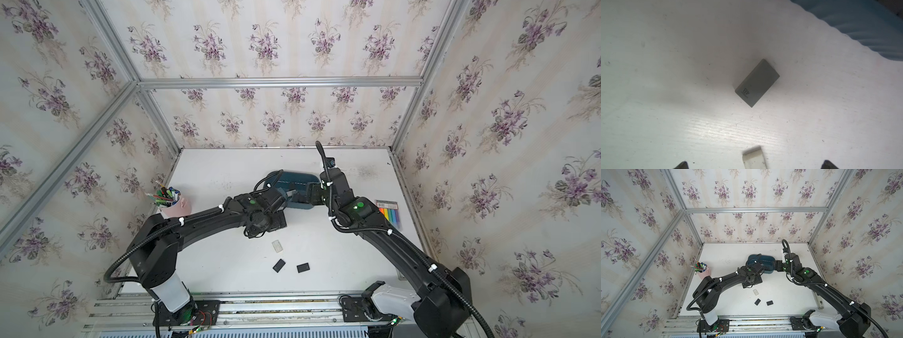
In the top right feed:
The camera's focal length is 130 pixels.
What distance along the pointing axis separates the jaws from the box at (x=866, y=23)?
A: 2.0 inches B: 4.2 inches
A

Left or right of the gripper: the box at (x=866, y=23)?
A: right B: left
A

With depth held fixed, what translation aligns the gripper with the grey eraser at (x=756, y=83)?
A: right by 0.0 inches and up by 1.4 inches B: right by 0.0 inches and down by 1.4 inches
A

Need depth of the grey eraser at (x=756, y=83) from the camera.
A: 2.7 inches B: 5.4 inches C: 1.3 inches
B

